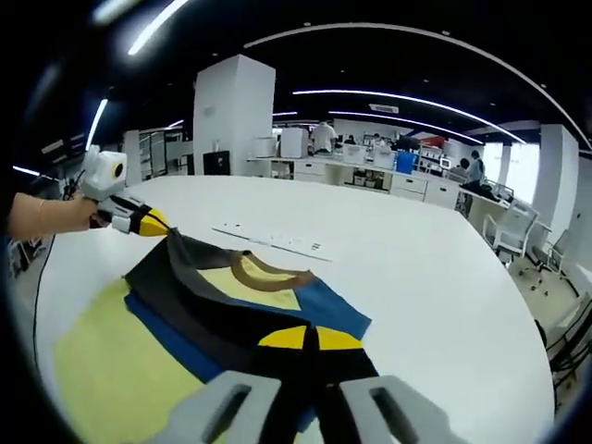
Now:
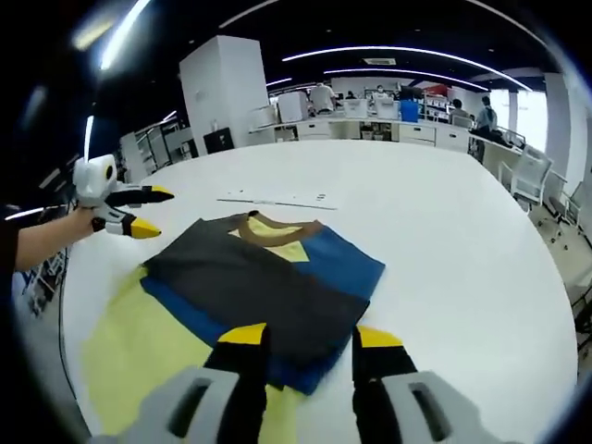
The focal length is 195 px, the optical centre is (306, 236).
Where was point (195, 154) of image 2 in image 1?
[191, 171]
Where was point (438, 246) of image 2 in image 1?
[422, 305]
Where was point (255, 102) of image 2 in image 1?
[259, 130]
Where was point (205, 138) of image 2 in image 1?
[205, 156]
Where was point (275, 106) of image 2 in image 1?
[276, 138]
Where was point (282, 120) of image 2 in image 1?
[281, 154]
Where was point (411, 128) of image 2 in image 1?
[403, 179]
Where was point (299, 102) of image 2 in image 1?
[301, 139]
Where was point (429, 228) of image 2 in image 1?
[414, 288]
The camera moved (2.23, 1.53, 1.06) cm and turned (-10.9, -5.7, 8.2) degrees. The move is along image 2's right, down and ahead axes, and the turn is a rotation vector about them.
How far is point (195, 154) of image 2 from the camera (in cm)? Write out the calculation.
Match in image 1: (191, 171)
Lens distortion: too large to triangulate
Estimated depth ~ 289.6 cm
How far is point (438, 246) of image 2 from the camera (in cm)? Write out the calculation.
Match in image 1: (422, 305)
Lens distortion: too large to triangulate
Estimated depth ~ 21.4 cm
